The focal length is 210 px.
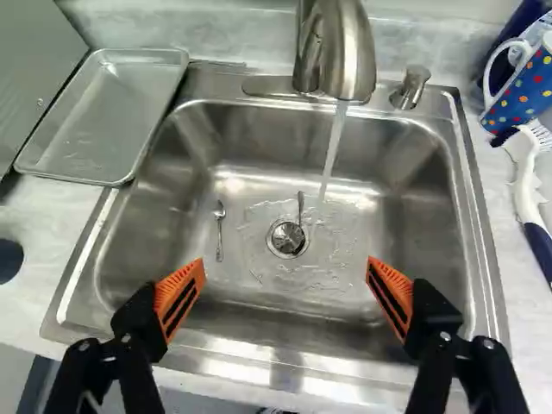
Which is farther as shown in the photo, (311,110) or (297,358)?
(311,110)

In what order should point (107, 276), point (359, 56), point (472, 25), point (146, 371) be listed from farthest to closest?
1. point (472, 25)
2. point (107, 276)
3. point (359, 56)
4. point (146, 371)

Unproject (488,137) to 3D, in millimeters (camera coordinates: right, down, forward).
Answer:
(381, -145, 374)

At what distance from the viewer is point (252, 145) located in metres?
0.500

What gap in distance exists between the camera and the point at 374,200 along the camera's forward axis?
541 millimetres

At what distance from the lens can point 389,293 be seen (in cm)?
14.1

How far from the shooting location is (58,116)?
38.3cm

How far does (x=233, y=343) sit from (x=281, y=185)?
1.311 ft

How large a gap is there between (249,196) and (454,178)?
0.445 m

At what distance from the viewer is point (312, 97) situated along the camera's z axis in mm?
403

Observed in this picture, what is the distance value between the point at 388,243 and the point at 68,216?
2.068 feet

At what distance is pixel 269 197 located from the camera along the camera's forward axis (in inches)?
22.24

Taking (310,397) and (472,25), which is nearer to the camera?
(310,397)

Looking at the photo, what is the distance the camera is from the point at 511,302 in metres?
0.275

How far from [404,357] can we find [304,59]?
0.468 metres

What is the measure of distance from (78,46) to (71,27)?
33 mm

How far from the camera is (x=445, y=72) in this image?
0.416 metres

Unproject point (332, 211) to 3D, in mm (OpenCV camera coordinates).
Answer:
(128, -9, 551)

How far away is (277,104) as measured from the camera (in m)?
0.409

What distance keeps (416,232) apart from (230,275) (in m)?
0.428

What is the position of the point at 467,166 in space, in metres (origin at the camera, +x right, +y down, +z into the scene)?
(0.321, -0.087, 0.357)

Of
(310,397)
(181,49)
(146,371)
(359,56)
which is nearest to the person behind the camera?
(146,371)

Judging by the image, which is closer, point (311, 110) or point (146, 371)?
point (146, 371)
